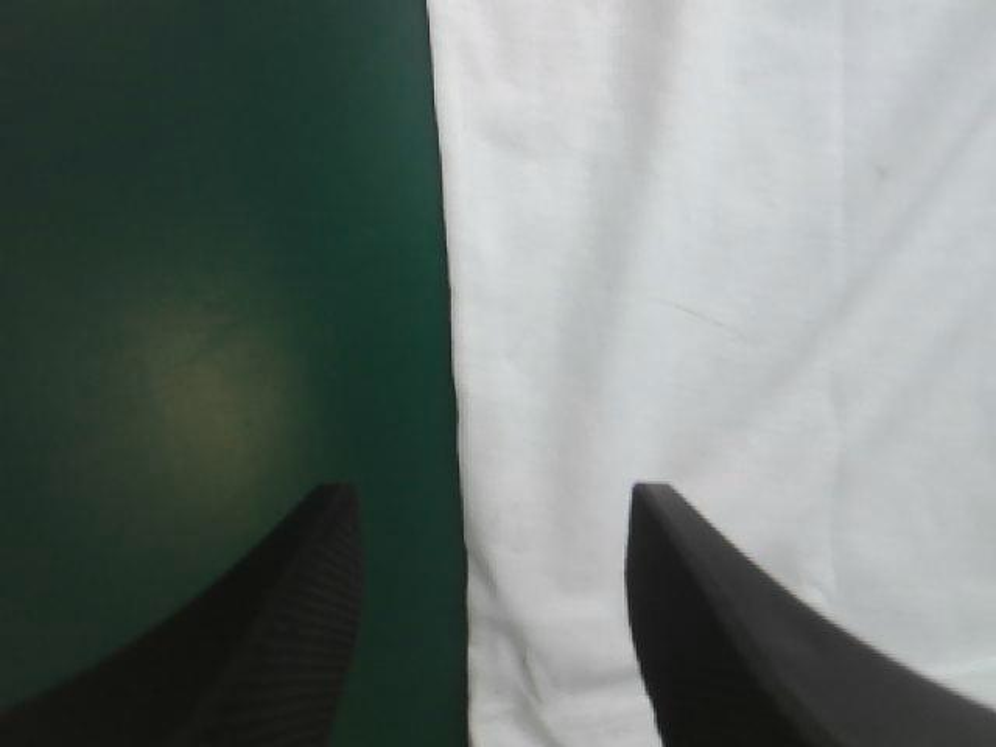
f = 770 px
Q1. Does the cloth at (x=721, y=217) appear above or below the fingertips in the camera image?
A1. Above

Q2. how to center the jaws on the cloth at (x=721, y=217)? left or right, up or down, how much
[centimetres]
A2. Right 6.9 centimeters, up 2.3 centimeters

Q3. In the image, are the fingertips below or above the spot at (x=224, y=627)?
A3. Above

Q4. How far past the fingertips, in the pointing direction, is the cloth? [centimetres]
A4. About 13.0 centimeters

